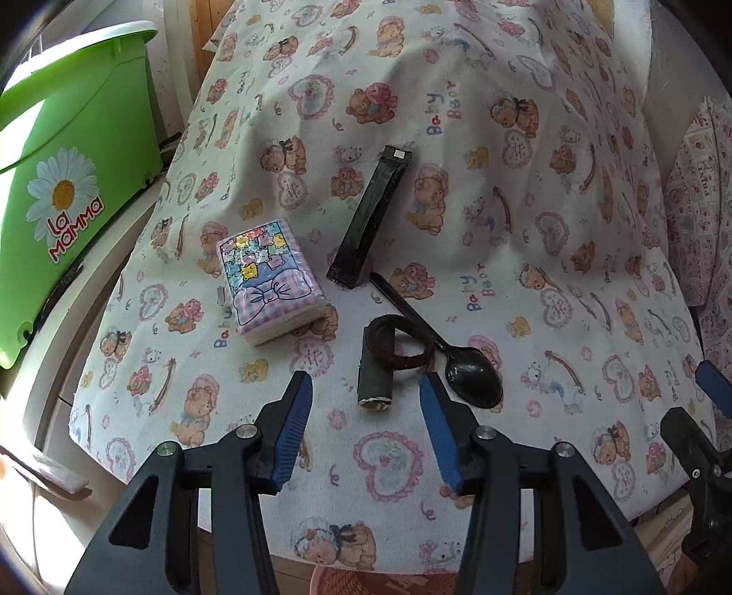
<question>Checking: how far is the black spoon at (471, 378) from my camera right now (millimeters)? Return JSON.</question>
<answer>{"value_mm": 143}</answer>
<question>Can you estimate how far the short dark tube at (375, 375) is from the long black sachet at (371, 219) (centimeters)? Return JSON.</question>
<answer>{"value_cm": 9.9}</answer>
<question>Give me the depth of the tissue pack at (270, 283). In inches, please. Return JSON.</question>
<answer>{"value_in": 6.1}</answer>
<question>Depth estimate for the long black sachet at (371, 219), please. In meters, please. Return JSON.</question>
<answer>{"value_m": 0.177}</answer>
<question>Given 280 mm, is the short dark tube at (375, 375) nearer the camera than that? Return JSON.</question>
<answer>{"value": true}</answer>
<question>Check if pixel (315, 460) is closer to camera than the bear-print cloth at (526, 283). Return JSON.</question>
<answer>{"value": true}</answer>
